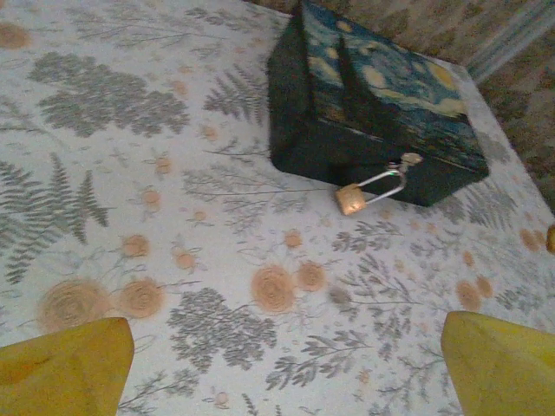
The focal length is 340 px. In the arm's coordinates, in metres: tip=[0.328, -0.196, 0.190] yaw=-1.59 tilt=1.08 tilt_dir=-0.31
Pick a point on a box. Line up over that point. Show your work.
Box: at (374, 94)
Where the gripper would land: (167, 382)
Offset right in the image ≈ 0.145 m
Offset up in the image ≈ 0.258 m
Image right, in the arm's axes = (cos(yaw), sin(yaw)) = (cos(-1.59), sin(-1.59)) = (-0.019, -1.000)
Image up, in the arm's axes = (-sin(yaw), cos(yaw)) = (1.000, -0.019)
Move = offset right × image right + offset up × image up = 0.145 × (-0.019, -1.000) + 0.258 × (1.000, -0.019) = (0.255, -0.150) m
New position = tip + move = (0.328, -0.196) + (0.255, -0.150) = (0.583, -0.346) m
Distance to move = √(0.255² + (-0.150)²) = 0.296 m
Lined up before moving (within 0.02 m)? 0.296 ≥ 0.02, so no
